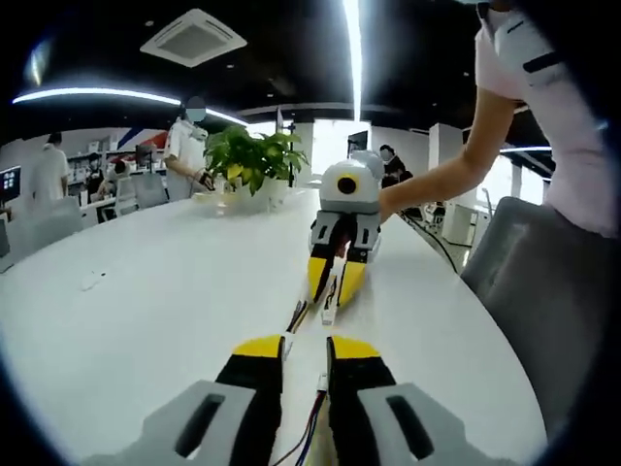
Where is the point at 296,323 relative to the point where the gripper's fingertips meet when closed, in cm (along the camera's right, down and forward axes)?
(-1.0, 2.9, 6.2)

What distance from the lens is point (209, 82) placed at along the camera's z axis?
9.133 ft

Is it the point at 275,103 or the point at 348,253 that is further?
the point at 275,103

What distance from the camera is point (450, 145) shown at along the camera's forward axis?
333.6 cm

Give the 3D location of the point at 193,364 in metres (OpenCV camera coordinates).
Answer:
(-0.093, 0.099, 0.124)

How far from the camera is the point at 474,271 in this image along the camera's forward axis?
10.29 inches

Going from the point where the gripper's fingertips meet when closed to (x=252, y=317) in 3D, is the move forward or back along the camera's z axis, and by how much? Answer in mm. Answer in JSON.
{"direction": "forward", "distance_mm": 70}

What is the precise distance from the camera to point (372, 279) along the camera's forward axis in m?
0.284

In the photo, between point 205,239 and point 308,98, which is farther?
point 308,98

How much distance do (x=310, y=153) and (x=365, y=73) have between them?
2.777 m

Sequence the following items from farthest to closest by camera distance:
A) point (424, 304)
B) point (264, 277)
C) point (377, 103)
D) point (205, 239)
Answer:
point (377, 103) → point (205, 239) → point (264, 277) → point (424, 304)

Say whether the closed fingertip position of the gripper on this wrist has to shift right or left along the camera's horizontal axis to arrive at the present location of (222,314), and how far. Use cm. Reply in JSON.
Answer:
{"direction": "left", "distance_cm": 8.9}

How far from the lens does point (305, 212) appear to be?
740 millimetres

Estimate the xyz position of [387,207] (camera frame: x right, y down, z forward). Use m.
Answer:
(0.133, -0.058, 0.326)

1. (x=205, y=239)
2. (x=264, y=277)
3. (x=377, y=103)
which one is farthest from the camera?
(x=377, y=103)

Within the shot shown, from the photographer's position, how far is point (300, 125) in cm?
496.3

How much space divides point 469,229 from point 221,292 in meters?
4.004

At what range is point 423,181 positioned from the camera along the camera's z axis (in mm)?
317

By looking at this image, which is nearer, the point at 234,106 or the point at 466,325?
the point at 466,325

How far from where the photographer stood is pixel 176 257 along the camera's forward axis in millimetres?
314

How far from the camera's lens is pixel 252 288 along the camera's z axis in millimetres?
248

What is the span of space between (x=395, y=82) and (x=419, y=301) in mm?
4051

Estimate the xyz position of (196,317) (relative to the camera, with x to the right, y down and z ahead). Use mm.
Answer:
(-118, 80, 180)

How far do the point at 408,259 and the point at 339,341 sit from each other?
0.300 meters

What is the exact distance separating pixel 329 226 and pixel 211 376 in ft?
0.681

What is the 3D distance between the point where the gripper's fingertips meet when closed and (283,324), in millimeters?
73

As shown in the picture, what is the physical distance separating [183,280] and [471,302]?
0.407m
